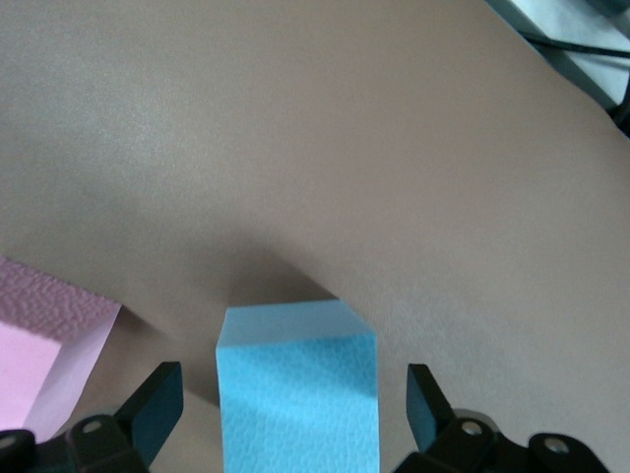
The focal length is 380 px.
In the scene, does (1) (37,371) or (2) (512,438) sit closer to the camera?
(1) (37,371)

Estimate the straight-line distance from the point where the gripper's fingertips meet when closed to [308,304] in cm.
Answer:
4.5

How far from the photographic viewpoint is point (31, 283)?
16.4cm

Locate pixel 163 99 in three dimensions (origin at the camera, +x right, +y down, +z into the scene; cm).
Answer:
(-7.5, -6.9, 18.5)

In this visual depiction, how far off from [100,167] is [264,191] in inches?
3.10

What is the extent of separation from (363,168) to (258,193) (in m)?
0.057

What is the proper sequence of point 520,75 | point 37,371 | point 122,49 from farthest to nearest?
point 520,75
point 122,49
point 37,371

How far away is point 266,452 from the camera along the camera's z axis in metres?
0.141

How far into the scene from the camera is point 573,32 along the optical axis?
22.4 centimetres

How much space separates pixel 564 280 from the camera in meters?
0.225

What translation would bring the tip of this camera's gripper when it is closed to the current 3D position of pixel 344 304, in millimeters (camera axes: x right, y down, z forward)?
(24, -29, 33)

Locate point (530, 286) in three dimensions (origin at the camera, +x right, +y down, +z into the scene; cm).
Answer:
(12.4, 2.7, 22.2)

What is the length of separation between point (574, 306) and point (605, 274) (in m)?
0.028

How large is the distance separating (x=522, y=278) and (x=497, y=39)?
13.5 centimetres

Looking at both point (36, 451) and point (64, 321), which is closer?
point (36, 451)

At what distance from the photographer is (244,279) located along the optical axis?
0.196m

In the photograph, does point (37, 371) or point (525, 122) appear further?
point (525, 122)

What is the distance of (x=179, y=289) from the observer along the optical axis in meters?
0.192

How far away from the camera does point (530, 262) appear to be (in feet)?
0.724

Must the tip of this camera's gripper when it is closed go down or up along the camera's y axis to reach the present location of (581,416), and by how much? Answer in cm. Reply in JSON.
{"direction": "down", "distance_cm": 4.6}

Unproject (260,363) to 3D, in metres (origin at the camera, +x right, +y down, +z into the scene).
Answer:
(-0.021, 0.045, 0.139)

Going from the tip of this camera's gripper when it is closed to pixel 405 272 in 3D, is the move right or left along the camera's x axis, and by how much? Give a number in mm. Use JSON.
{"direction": "right", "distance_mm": 58}

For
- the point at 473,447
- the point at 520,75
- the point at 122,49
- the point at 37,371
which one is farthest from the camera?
the point at 520,75

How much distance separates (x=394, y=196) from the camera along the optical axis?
20.6 centimetres

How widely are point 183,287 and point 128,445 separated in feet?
0.351

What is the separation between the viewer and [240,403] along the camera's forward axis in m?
0.138

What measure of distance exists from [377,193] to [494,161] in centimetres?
7.1
